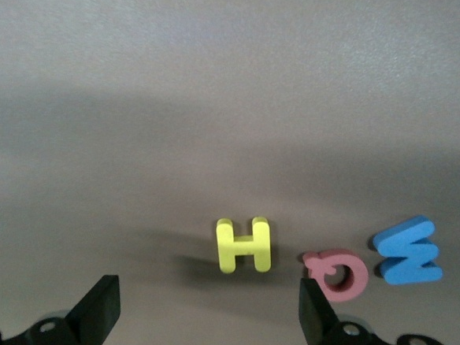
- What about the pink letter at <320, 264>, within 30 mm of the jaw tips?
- nope
